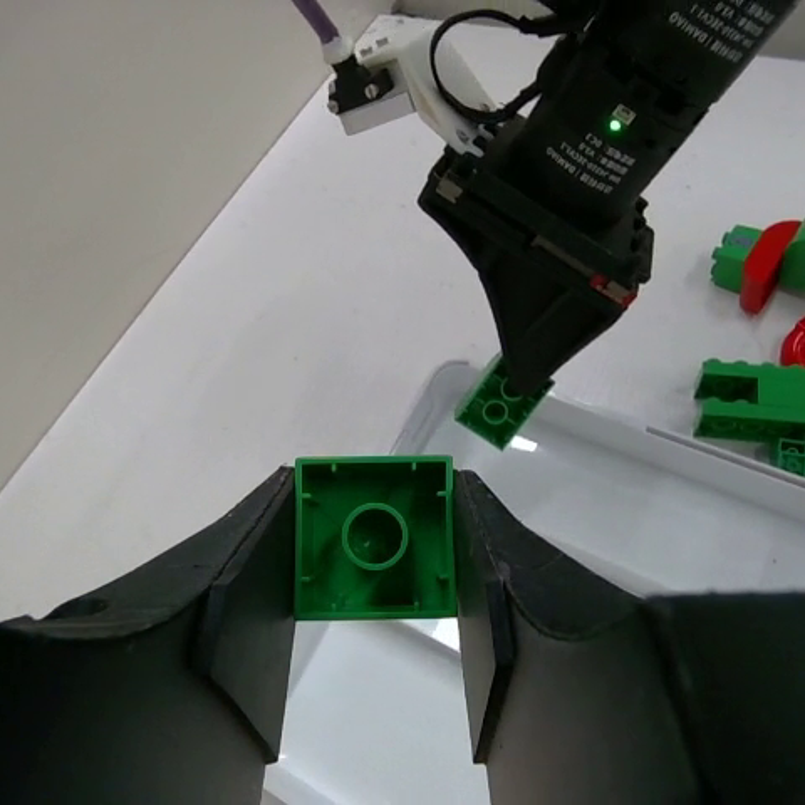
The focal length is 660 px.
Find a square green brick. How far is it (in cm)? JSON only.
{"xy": [373, 540], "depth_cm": 13.8}
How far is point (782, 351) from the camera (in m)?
0.432
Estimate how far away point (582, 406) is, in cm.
39.8
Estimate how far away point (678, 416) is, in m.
0.433
